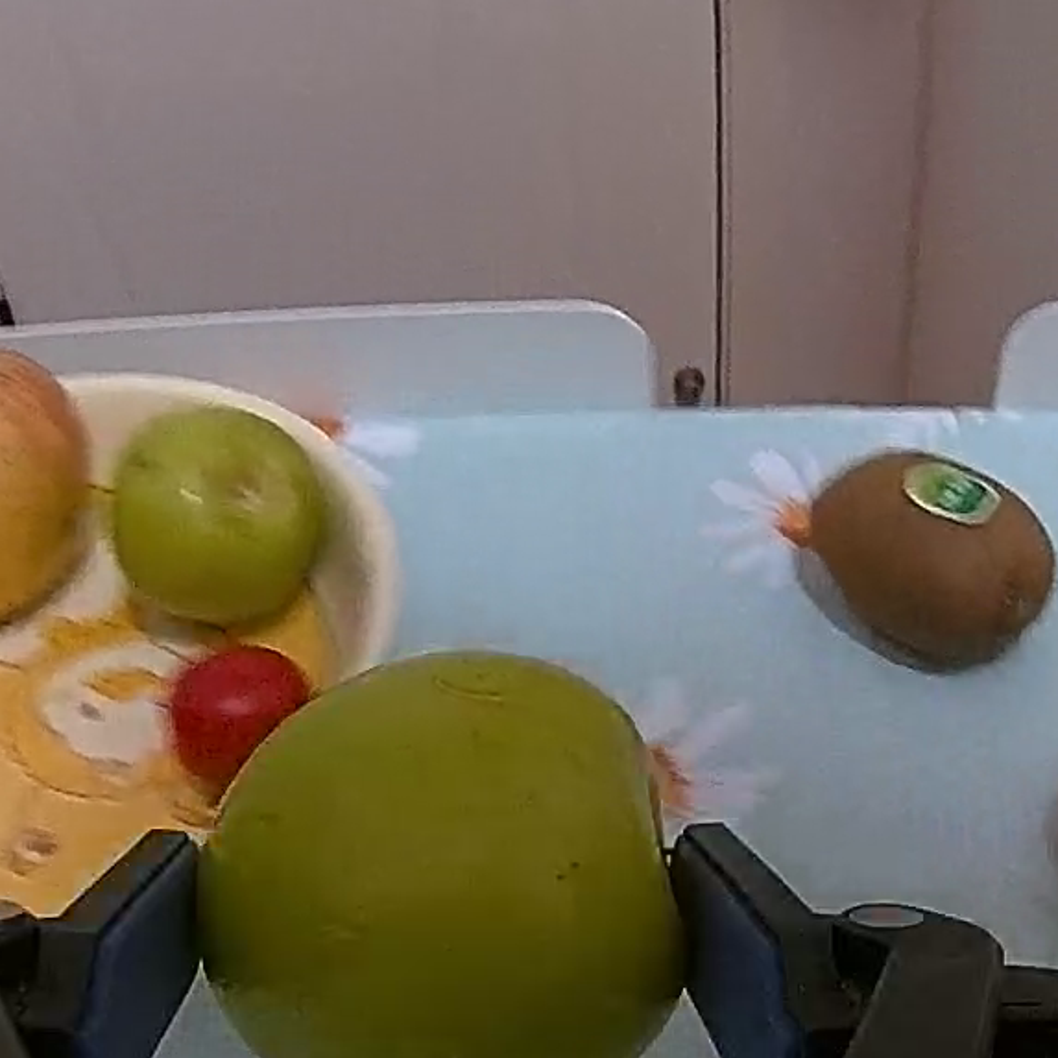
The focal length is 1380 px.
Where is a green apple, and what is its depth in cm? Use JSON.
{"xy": [442, 913], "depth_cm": 12.4}
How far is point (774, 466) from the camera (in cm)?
37.9
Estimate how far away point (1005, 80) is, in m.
0.919
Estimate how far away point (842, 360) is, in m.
1.402
